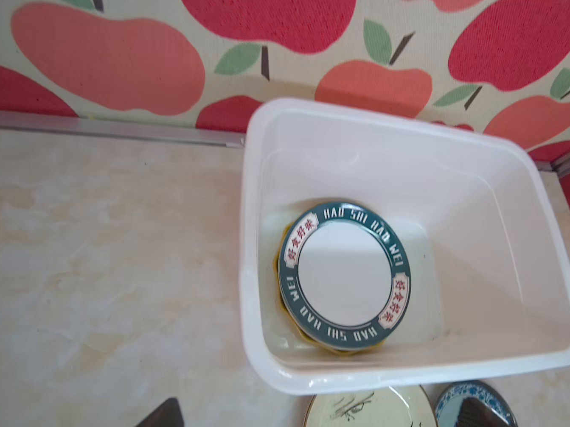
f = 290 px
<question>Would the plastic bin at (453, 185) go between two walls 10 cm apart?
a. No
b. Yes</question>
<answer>a.</answer>
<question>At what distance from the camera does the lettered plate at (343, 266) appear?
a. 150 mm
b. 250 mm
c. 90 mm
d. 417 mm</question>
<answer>d.</answer>
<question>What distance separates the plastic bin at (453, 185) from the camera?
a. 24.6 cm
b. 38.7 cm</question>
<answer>b.</answer>
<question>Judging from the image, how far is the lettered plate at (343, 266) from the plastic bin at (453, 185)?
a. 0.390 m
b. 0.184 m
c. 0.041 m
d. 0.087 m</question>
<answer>b.</answer>
